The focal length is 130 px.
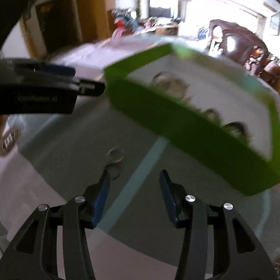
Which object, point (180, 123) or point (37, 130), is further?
point (37, 130)

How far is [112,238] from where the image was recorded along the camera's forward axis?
11.4 cm

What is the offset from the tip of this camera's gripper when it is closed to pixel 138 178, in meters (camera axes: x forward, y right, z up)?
(0.026, 0.001, -0.009)

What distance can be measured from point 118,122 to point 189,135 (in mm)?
109

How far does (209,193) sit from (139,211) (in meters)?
0.09

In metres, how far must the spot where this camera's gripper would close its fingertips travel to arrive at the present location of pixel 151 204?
0.04

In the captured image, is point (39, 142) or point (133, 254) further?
point (39, 142)

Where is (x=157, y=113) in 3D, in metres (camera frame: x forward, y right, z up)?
(0.159, 0.022, 0.032)

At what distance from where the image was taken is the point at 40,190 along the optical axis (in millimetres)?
137

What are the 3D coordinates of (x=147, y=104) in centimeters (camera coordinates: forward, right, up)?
(16.0, 0.9, 4.3)

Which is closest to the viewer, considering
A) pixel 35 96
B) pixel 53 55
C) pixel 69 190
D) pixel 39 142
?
pixel 35 96

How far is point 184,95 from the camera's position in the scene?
0.20 metres

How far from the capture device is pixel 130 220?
127 millimetres

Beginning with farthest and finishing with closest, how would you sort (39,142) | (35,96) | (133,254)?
(39,142) → (133,254) → (35,96)

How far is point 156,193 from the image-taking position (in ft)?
0.48

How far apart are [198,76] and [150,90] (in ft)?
0.67

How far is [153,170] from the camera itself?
161 millimetres

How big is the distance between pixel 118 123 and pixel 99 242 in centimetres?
16.7

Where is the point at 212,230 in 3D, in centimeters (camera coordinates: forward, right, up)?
(11.5, 8.9, -10.9)

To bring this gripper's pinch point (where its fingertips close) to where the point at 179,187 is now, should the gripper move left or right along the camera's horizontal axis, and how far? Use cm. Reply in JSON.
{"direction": "right", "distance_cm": 3.1}

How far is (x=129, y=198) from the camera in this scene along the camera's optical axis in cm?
14.2

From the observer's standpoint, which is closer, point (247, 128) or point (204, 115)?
point (204, 115)

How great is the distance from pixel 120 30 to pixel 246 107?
10.087 feet

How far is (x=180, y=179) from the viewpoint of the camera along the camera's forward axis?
0.15 meters

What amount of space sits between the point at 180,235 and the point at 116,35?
3.29 m

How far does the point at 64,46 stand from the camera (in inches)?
121.07

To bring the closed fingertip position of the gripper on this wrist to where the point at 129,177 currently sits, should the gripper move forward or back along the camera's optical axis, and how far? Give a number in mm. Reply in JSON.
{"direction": "forward", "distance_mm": 27}
